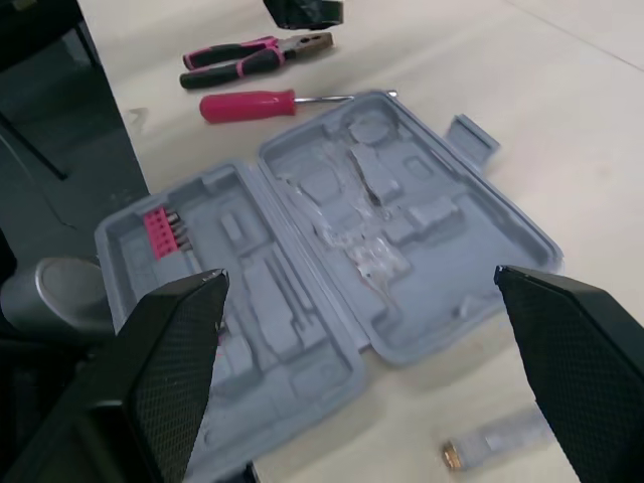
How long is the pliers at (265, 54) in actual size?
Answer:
0.157 meters.
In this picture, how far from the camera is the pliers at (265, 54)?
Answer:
0.377 meters.
